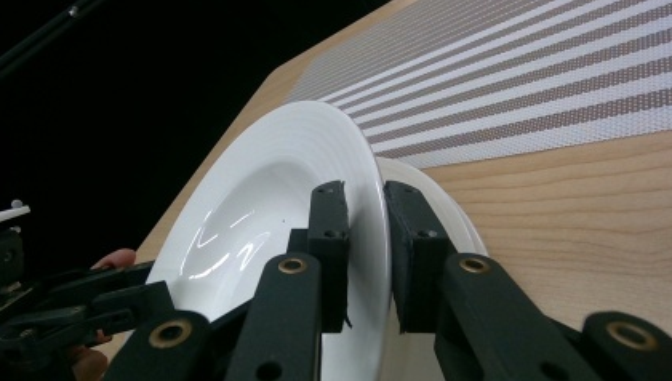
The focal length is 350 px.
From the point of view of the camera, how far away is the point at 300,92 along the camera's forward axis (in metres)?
0.521

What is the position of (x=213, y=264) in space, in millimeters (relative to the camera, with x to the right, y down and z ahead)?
(-78, 47, 221)

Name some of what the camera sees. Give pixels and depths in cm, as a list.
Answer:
- plate (261, 199): 20.4 cm

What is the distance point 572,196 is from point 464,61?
16.5cm

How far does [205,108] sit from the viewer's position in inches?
49.30

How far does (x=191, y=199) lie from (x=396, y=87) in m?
0.210

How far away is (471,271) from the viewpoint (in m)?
0.069

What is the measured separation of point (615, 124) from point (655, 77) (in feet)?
0.098

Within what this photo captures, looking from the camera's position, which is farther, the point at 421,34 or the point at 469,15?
the point at 421,34

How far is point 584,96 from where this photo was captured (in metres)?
0.183

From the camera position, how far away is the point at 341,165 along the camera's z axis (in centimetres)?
12.4

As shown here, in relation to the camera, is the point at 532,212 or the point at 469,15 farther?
the point at 469,15

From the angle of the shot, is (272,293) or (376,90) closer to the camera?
(272,293)

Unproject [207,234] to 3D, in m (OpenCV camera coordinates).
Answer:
(-0.083, 0.028, 0.224)

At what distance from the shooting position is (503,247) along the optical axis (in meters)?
0.161

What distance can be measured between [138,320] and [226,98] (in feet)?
3.968

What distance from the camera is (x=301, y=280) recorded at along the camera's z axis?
0.216 ft

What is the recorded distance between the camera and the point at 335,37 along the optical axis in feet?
1.947
